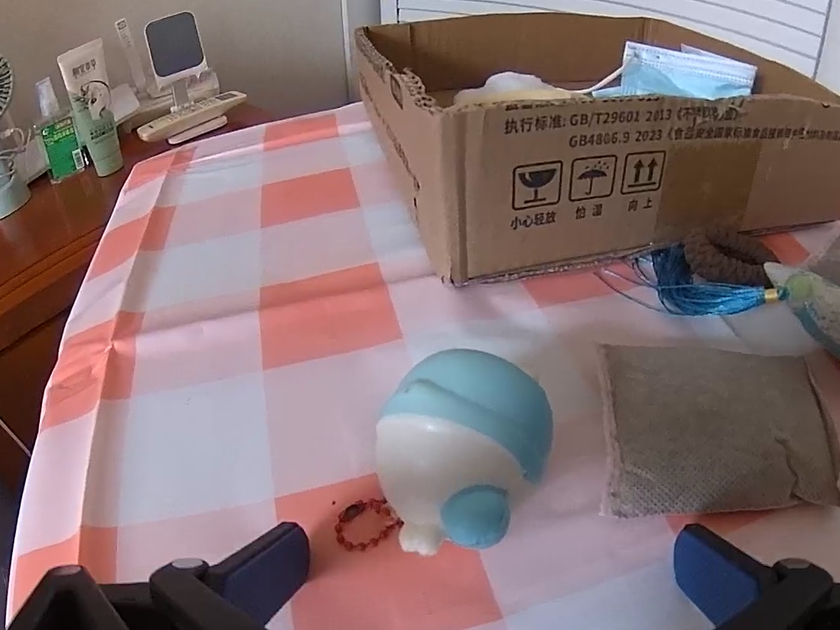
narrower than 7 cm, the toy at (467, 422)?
Yes
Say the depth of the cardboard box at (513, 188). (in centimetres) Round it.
20 cm
